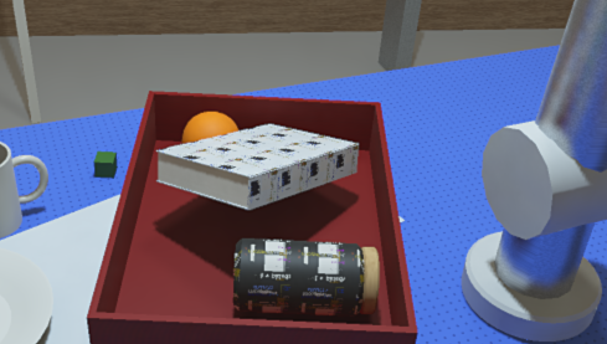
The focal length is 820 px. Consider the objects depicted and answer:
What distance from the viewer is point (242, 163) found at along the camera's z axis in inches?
34.07

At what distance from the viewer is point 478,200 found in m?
1.036

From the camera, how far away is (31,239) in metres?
0.920

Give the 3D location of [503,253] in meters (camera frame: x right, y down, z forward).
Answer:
(0.207, 0.085, 0.857)

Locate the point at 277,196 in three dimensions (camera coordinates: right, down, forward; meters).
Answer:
(-0.028, 0.026, 0.864)

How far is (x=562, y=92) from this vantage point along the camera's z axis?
2.382 ft

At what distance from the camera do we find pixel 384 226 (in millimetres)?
933

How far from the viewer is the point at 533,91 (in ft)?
4.165

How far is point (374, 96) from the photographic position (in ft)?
4.026

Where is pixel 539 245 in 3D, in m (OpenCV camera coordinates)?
(0.231, 0.072, 0.813)

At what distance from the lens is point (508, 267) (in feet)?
2.800

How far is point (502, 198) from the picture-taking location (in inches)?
31.88
